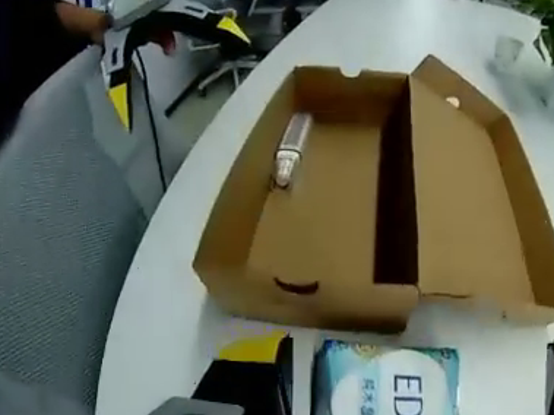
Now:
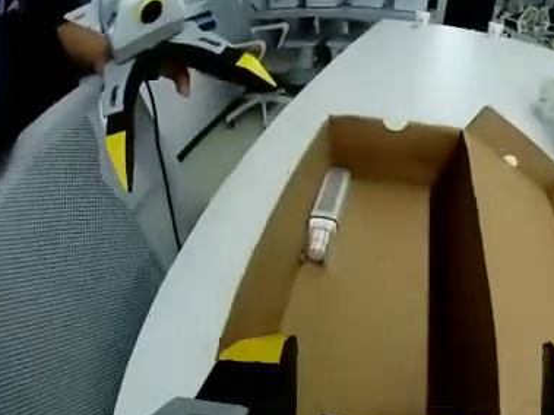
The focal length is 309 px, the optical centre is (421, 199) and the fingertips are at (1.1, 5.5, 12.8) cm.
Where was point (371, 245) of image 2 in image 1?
[329, 173]
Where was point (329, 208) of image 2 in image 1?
[294, 142]
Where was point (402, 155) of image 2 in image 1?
[357, 98]
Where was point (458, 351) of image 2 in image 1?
[396, 248]
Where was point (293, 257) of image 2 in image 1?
[262, 183]
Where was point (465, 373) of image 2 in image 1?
[399, 262]
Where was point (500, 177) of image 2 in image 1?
[441, 115]
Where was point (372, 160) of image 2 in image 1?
[331, 102]
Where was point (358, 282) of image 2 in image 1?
[317, 202]
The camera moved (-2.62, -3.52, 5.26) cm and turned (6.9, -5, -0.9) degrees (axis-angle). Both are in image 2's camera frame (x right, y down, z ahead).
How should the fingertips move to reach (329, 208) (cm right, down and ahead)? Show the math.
In image 1: (294, 142)
Lens distortion: too large to triangulate
Depth ~ 29.7 cm
Right of the camera ~ -9.1 cm
Down from the camera ~ 0.9 cm
From the fingertips = (right, down, depth) - fingertips = (-9.1, 0.9, 29.7) - (1.1, 5.5, 12.8) = (-10.2, -4.6, 16.9) cm
Between the fingers? no
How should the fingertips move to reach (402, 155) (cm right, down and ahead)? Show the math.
In image 1: (357, 98)
Lens distortion: too large to triangulate
Depth ~ 35.8 cm
Right of the camera = (x - centre x) * depth / focal length = (402 - 421) * 35.8 / 309 = -2.2 cm
Down from the camera = (y - centre y) * depth / focal length = (155 - 199) * 35.8 / 309 = -5.1 cm
From the fingertips = (right, down, depth) - fingertips = (-2.2, -5.1, 35.8) - (1.1, 5.5, 12.8) = (-3.3, -10.6, 23.0) cm
Between the fingers? no
